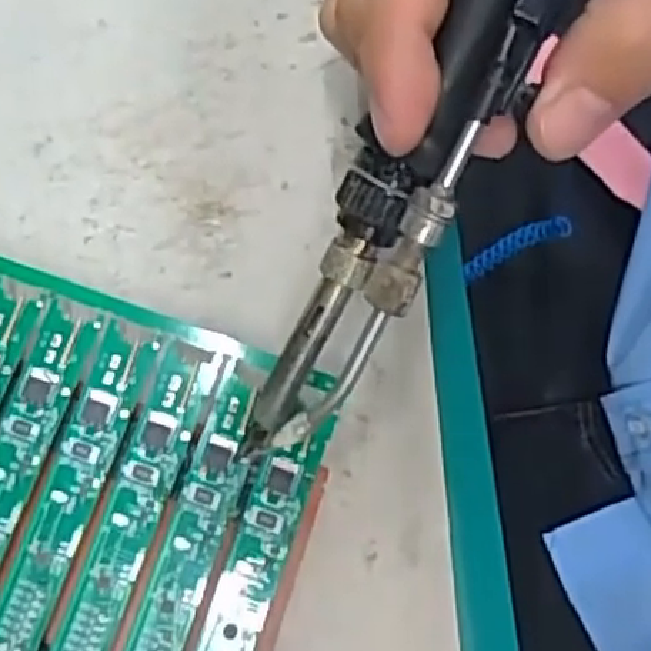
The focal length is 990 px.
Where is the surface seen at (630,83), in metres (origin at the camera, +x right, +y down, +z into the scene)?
(0.065, -0.052, 0.212)

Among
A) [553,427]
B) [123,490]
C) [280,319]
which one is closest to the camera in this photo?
[123,490]

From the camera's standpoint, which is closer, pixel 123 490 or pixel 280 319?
pixel 123 490

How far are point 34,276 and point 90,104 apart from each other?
2.42 inches

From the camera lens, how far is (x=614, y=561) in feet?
1.488

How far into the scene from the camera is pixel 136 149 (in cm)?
28.9

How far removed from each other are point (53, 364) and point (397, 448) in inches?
3.74

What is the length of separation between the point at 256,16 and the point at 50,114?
71 millimetres

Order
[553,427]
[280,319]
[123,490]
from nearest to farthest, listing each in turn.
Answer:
[123,490] → [280,319] → [553,427]

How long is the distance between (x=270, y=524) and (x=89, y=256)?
0.093m

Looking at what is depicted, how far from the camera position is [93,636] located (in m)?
0.247

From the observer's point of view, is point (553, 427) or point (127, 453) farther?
point (553, 427)

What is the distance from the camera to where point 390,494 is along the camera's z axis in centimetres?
26.9

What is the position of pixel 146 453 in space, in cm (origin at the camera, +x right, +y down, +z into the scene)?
(-4.7, 3.3, 25.5)

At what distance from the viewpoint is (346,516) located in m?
0.269

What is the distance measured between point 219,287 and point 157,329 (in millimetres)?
27

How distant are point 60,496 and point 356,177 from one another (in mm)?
111

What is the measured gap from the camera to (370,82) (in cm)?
21.1

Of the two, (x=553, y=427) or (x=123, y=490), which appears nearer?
(x=123, y=490)

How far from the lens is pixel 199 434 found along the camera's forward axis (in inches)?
10.14

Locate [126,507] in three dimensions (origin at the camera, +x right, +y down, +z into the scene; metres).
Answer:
(-0.051, 0.046, 0.253)

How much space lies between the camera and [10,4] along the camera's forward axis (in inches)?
11.75

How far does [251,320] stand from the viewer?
27.9 cm
